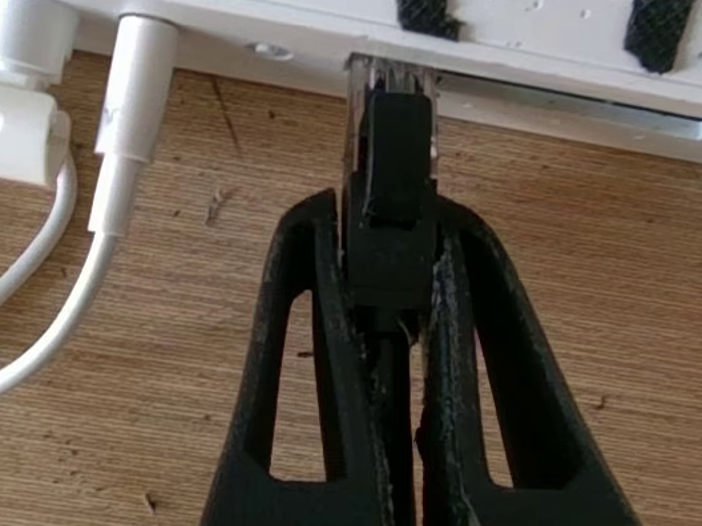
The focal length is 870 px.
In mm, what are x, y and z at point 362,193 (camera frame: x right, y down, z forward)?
(2, -9, 120)

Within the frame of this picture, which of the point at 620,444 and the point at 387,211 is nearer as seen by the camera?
the point at 387,211

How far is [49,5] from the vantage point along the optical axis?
0.128 m

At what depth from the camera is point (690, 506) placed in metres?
0.175

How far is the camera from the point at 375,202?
0.118 m

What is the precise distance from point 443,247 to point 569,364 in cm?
6.4

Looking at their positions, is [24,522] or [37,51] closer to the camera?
[37,51]

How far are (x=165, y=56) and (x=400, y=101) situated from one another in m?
0.038

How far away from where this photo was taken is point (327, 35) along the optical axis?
12.6cm

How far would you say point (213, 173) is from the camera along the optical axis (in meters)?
0.163

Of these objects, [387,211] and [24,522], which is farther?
[24,522]

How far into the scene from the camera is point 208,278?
162 millimetres

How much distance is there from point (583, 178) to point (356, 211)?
7.1 cm

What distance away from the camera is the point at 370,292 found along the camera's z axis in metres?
0.116

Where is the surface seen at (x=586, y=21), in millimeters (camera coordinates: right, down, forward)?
(34, -35, 129)

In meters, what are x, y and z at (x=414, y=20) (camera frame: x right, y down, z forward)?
(0.009, -0.034, 0.124)

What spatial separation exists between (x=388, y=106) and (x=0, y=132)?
5.7cm

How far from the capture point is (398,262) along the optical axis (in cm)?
11.8

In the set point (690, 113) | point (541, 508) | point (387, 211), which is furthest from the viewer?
point (690, 113)

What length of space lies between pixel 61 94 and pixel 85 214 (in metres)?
0.022

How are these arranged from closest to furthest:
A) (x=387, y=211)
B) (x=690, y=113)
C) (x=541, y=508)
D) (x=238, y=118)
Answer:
(x=541, y=508)
(x=387, y=211)
(x=690, y=113)
(x=238, y=118)

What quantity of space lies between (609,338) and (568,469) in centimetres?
8.9

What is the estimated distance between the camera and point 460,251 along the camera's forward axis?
11.9cm
